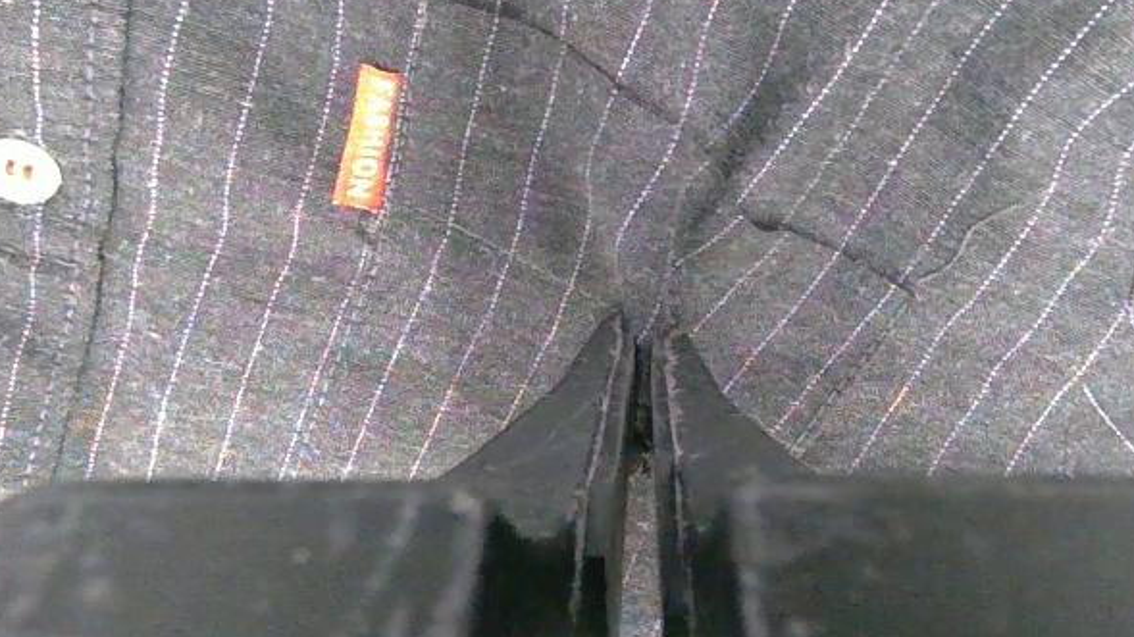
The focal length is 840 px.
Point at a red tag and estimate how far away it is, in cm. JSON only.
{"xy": [366, 137], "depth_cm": 13.8}
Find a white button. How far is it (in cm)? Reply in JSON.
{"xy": [18, 170], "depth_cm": 14.1}
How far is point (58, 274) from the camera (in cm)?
14.8
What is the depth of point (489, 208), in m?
0.143
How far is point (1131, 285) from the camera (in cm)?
14.0
